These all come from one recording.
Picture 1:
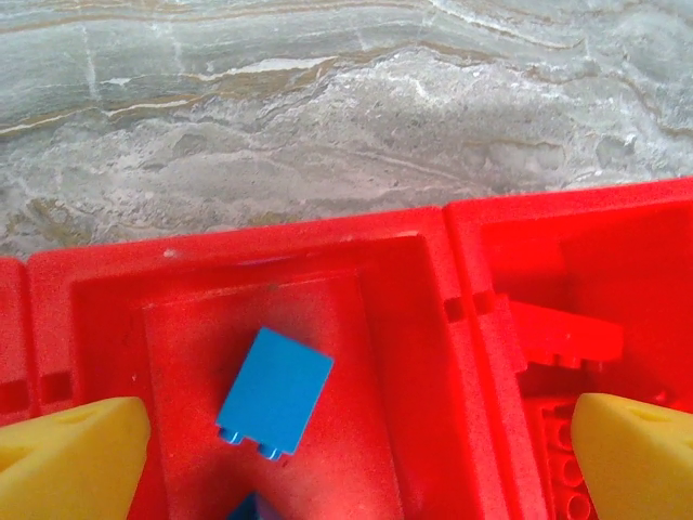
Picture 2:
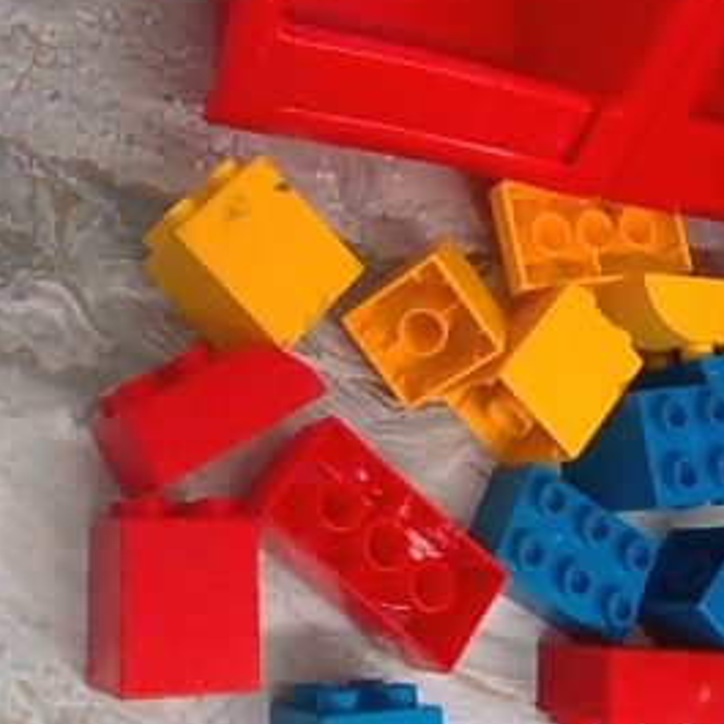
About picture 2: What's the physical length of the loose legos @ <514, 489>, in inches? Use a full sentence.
The span of the loose legos @ <514, 489> along its longest direction is 2.1 in.
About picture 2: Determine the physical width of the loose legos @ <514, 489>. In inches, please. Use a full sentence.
The loose legos @ <514, 489> is roughly 1.3 in across.
